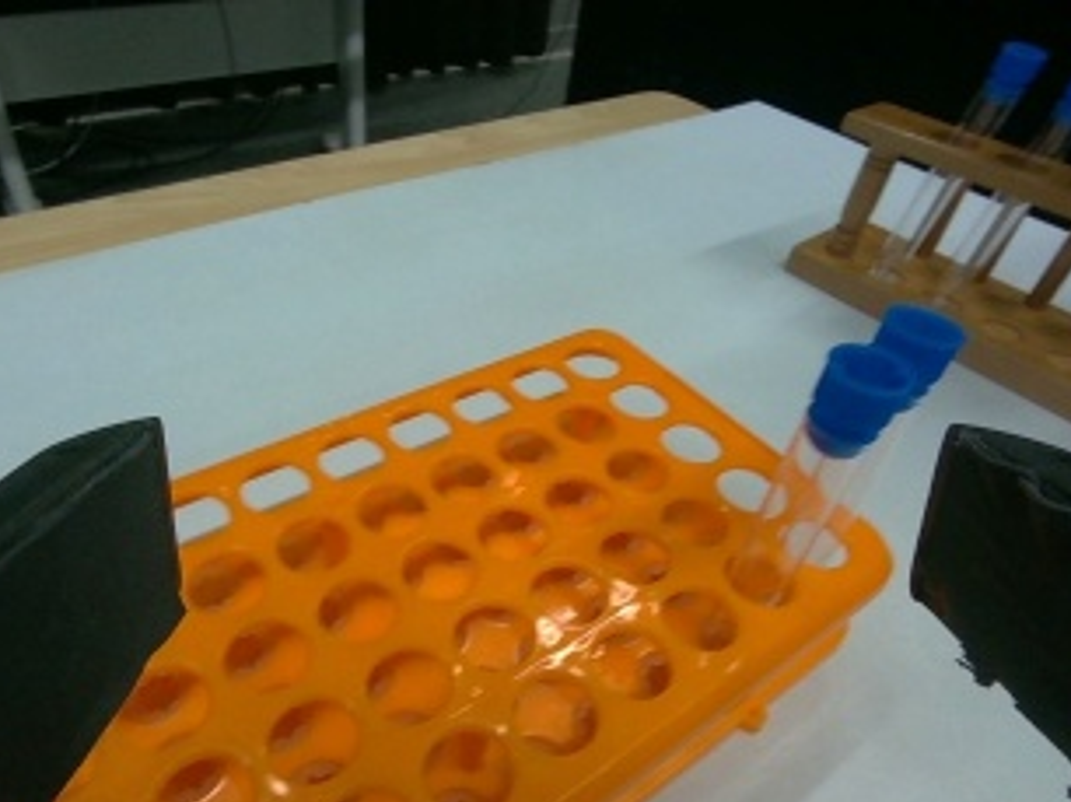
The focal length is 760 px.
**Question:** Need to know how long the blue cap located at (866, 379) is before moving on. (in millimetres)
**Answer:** 23 mm

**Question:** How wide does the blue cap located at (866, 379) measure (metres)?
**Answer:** 0.014 m

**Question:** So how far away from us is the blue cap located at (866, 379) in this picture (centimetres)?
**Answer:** 15.0 cm

